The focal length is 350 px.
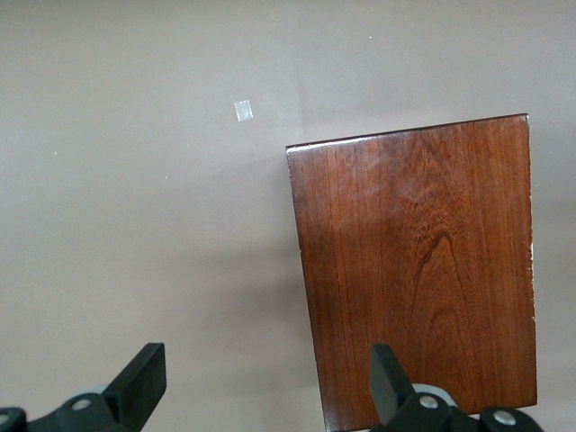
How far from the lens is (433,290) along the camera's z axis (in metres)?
0.386

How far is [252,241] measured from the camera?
589mm

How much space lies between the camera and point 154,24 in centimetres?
53.4

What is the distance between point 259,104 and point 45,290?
0.486 meters

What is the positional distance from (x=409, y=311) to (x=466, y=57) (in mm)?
419

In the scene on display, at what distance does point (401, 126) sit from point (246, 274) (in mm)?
356

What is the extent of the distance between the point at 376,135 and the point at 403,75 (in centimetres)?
25.3

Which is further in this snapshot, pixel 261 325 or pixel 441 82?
pixel 261 325

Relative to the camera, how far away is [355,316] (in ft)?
1.277

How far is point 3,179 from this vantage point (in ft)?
1.868

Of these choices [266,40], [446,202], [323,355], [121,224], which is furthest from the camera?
[121,224]

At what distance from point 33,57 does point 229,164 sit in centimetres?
34.5

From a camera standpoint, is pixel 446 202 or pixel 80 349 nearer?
pixel 446 202

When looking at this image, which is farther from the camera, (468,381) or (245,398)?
(245,398)

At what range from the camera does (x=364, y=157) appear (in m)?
0.362

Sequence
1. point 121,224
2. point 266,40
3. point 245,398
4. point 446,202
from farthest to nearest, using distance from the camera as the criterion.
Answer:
point 245,398 → point 121,224 → point 266,40 → point 446,202

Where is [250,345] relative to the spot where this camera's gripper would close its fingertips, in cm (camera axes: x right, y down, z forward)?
(-6.1, 16.0, 45.4)

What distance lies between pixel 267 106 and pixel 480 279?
1.274 ft

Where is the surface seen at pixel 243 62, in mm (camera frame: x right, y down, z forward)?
(-74, -247, 544)

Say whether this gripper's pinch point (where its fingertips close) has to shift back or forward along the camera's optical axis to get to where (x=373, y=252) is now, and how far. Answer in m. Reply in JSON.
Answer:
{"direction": "forward", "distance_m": 0.213}

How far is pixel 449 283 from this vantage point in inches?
15.15

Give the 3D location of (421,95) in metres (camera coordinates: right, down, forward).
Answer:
(0.209, -0.199, 0.555)

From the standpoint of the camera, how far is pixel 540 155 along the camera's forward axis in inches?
22.54

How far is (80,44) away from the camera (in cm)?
53.8

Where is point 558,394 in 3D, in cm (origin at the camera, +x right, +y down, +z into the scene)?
(49.4, 32.3, 64.0)

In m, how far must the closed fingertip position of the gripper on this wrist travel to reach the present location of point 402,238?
0.252

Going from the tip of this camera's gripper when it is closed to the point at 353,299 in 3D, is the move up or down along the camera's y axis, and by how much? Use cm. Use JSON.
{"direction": "down", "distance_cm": 2.6}
